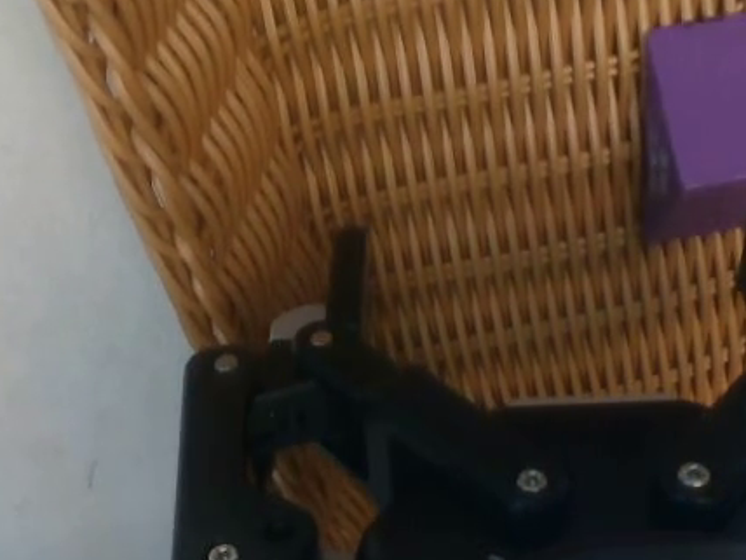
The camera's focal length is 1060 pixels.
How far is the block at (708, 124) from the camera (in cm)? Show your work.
Real span ≈ 5.7 cm
Endpoints: (691, 23), (727, 229)
Span in the image = √((727 - 691)² + (229 - 23)²) = 209 px
Depth = focal length × real span / span in the image = 1060 × 5.7 / 209 = 28.9 cm
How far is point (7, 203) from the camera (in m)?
0.298
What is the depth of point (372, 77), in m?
0.275
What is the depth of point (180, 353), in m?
0.332
